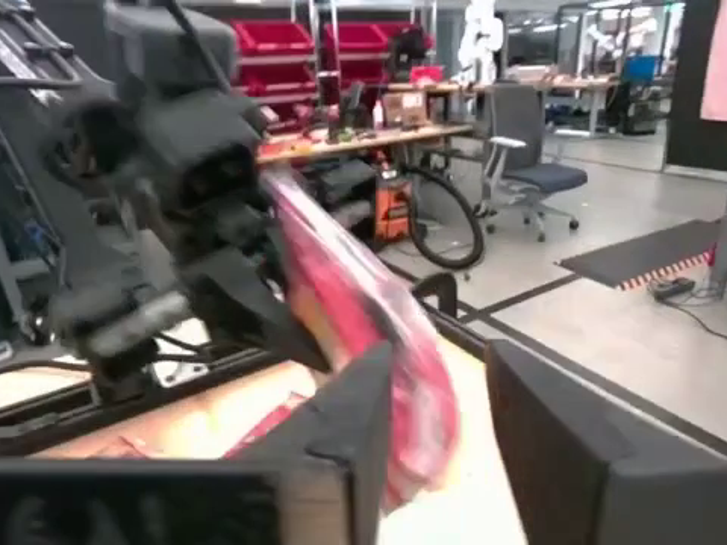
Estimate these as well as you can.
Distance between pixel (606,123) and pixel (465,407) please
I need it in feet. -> roughly 21.4 ft
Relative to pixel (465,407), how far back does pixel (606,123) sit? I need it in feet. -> roughly 17.9 ft
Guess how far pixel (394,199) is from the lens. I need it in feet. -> roughly 10.5 ft
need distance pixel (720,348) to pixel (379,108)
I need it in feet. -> roughly 8.5 ft
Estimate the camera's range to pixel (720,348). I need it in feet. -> roughly 6.5 ft
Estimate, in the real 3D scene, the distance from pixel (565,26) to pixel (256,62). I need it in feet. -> roughly 11.7 ft
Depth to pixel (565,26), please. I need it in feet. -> roughly 17.4 ft
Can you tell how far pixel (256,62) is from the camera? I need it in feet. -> roughly 12.7 ft
